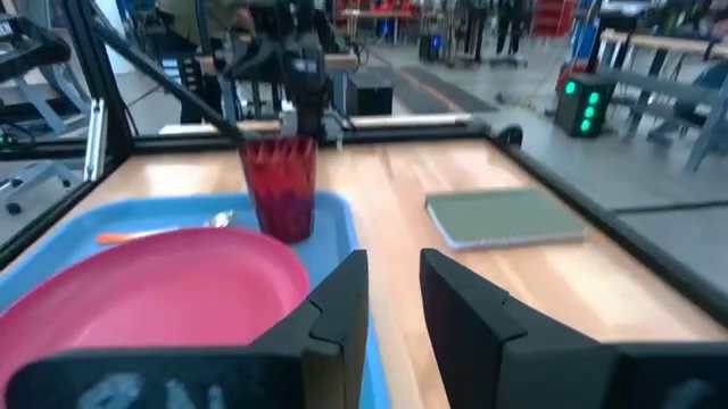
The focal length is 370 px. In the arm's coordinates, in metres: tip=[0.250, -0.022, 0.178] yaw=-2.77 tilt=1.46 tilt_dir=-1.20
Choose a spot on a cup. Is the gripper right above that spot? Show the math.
Cup: pixel (276, 158)
Spot straight below the gripper: below the picture
Error right in the picture ≈ -0.111 m
Error up in the picture ≈ 0.313 m
Picture right, in the arm's axes = (cos(yaw), sin(yaw)) = (cos(-2.77), sin(-2.77)) = (-0.932, -0.363)
Picture up, in the arm's axes = (-sin(yaw), cos(yaw)) = (0.363, -0.932)
Move = error right · picture right + error up · picture up = -0.111 · (-0.932, -0.363) + 0.313 · (0.363, -0.932) = (0.217, -0.251) m
Goal = tip + move = (0.250, -0.022) + (0.217, -0.251) = (0.467, -0.273) m
Distance to move = √(0.217² + (-0.251)²) = 0.332 m
Lined up (within 0.02 m)? 0.332 ≥ 0.02, so no
